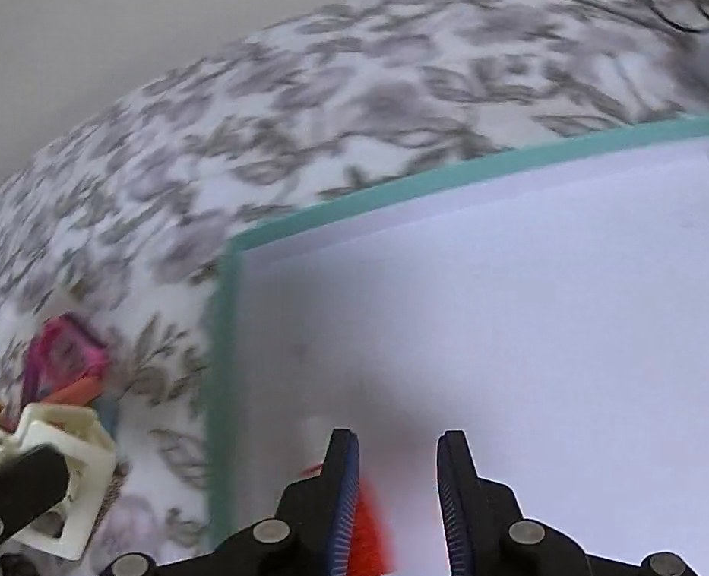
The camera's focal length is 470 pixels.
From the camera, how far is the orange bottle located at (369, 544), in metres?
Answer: roughly 0.166 m
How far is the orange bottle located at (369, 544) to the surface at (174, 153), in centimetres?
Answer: roughly 34.4 cm
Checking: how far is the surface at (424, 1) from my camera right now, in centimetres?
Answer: roughly 36.3 cm
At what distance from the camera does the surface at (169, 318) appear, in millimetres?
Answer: roughly 281 mm
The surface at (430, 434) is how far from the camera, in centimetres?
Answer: roughly 18.7 cm
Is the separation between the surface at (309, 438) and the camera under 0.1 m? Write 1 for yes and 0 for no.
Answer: 0
